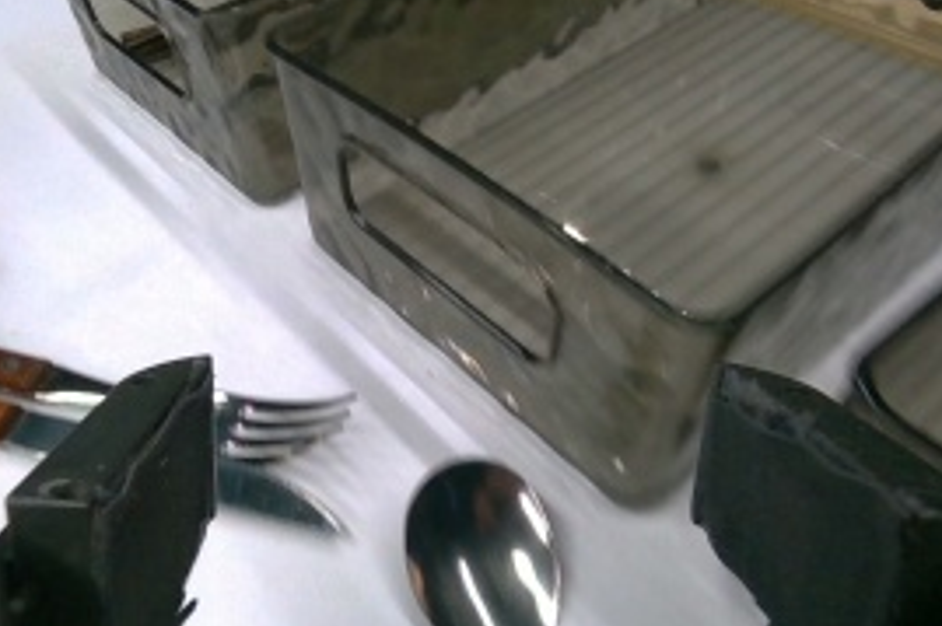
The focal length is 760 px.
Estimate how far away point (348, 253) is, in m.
0.25
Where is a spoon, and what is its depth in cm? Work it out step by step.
Position in the image: (481, 561)
Edge pixels: (428, 615), (558, 615)
Apparent span = 558 - 428 = 130 px
Physical span ≈ 3.1 cm
Distance = focal length × physical span / apparent span = 760 × 3.1 / 130 = 18.1 cm
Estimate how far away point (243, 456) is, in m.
0.21
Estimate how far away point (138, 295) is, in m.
0.27
